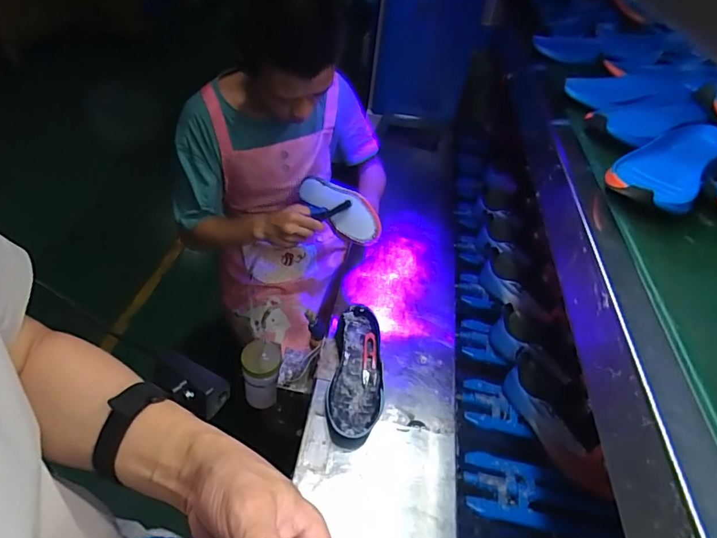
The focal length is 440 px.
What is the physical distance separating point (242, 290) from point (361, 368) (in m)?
0.45

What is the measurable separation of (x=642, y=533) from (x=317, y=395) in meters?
0.50

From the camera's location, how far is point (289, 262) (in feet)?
3.58

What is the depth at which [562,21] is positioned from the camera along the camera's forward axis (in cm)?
103.4

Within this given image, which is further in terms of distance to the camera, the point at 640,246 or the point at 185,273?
the point at 185,273

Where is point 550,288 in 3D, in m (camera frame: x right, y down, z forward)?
(0.386, 0.039, 0.923)

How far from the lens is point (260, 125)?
0.92m

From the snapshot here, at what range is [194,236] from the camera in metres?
0.98

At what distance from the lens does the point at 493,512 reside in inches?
27.32

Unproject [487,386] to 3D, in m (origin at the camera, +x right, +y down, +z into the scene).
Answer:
(0.239, 0.219, 0.854)

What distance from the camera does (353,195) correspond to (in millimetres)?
862

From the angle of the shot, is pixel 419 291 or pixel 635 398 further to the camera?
pixel 419 291

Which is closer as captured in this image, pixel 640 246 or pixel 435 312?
pixel 640 246

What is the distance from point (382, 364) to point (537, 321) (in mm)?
309

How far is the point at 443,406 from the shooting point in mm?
769

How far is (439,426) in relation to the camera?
740 millimetres

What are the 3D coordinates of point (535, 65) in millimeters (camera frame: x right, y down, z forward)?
(362, -418, 927)

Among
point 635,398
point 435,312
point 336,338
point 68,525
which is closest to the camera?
point 68,525

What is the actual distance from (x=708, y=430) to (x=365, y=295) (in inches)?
24.42

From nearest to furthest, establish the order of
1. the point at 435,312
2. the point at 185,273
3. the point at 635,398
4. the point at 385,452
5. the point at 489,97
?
the point at 635,398, the point at 385,452, the point at 435,312, the point at 489,97, the point at 185,273

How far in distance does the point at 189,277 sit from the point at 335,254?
130.3 cm

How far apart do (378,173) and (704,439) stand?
883mm

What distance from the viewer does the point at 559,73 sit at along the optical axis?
0.91 metres
